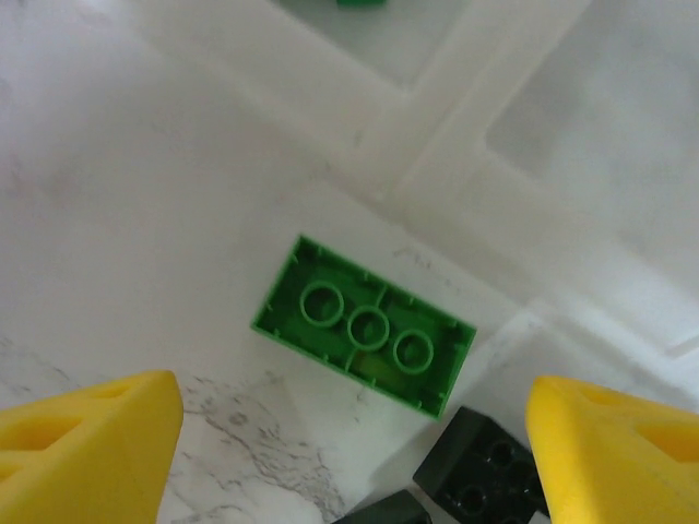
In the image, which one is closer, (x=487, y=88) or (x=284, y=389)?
(x=487, y=88)

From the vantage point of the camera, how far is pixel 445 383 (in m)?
0.135

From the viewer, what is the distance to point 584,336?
0.169m

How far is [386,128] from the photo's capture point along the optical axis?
11.6cm

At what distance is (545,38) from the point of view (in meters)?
0.096

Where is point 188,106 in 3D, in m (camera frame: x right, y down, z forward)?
(-0.056, -0.054, 0.149)

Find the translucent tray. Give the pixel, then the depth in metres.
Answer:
[437,141], 0.114 metres

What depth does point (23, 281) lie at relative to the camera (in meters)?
0.131

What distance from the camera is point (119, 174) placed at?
14.1 centimetres

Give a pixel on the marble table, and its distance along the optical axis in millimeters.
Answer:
[131,251], 139 millimeters

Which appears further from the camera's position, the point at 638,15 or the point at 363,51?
the point at 638,15

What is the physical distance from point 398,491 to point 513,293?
8.4 centimetres

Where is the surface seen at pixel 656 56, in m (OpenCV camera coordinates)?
(0.141, -0.093, 0.193)

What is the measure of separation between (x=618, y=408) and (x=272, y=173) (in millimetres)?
122

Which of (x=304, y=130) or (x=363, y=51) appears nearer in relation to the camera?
(x=304, y=130)

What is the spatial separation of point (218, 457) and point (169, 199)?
0.283 ft

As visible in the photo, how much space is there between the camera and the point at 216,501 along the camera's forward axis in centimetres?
13.4

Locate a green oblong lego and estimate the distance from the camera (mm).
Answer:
(366, 325), 135 mm

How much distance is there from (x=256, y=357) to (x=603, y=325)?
0.114m

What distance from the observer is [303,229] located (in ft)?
0.497
